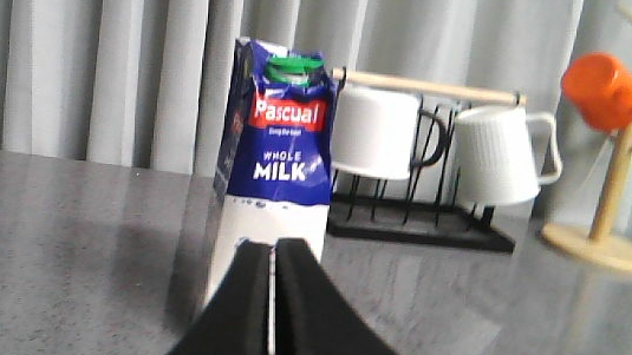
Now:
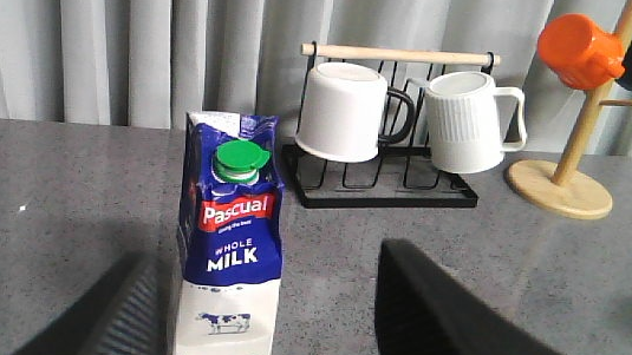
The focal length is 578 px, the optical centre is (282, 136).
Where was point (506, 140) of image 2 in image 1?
[541, 174]
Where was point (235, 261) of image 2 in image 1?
[283, 174]
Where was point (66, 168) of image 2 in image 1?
[86, 187]
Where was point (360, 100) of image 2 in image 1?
[391, 111]
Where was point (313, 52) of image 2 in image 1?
[343, 77]
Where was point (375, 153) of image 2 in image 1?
[406, 176]
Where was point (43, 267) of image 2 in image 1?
[58, 249]
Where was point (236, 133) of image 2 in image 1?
[285, 56]
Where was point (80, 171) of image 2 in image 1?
[101, 190]
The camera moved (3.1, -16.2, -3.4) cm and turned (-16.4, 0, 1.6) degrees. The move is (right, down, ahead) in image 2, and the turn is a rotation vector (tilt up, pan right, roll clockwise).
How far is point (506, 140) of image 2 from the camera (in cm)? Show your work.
Match in image 1: (541, 174)
Lens distortion: small
Without the rotation = (541, 174) rotated by (16.4, 0, -1.6) degrees = (546, -1)
Shift in y = -1 - 140 = -141 px
Pixels from centre = -1 - 136 = -137 px
Depth = (focal length * move down - pixels from centre * move ahead) / shift = (578 * (-16.2) - (-137) * (-3.4)) / (-141) = (-9363.6 - 465.8) / (-141) = -9829.4 / (-141) = 69.7 cm
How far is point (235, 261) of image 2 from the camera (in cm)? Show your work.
Match in image 1: (283, 174)
Lens distortion: small
Without the rotation = (283, 174) rotated by (16.4, 0, -1.6) degrees = (282, 6)
Shift in y = 6 - 261 = -255 px
Pixels from centre = 6 - 136 = -130 px
Depth = (focal length * move down - pixels from centre * move ahead) / shift = (578 * (-16.2) - (-130) * (-3.4)) / (-255) = (-9363.6 - 442) / (-255) = -9805.6 / (-255) = 38.5 cm
